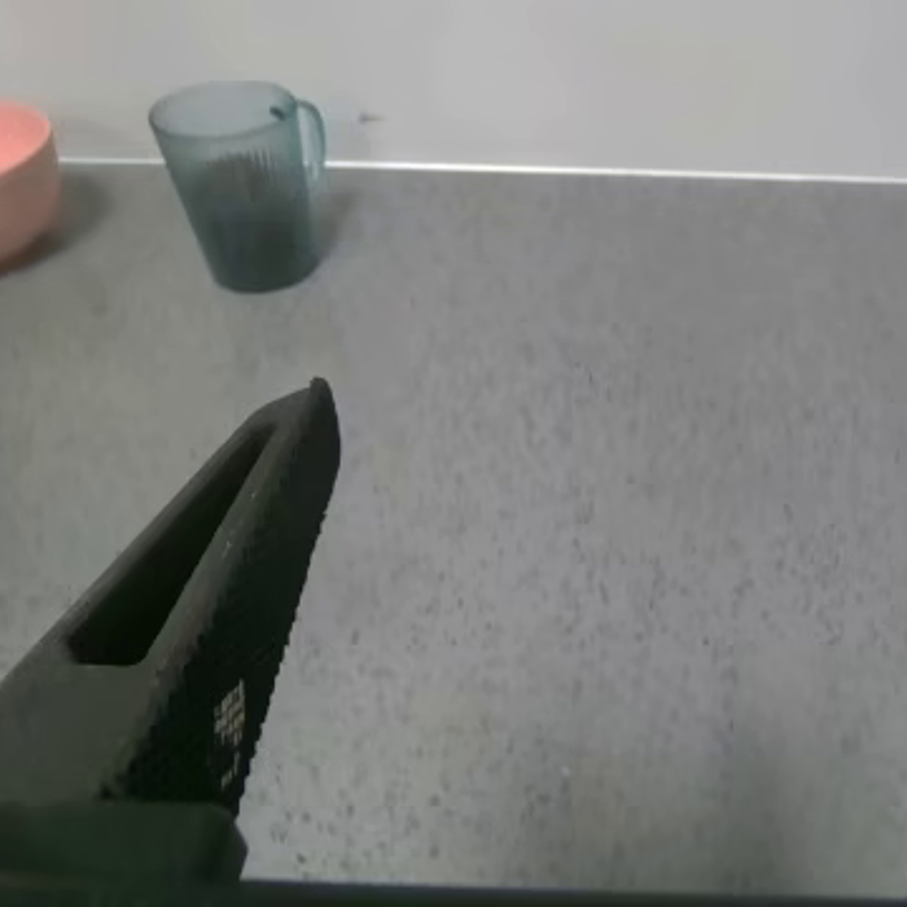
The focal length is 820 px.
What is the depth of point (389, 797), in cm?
30.7
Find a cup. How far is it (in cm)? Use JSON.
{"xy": [273, 142], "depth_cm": 47.8}
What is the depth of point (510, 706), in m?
0.334
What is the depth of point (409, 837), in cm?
29.7
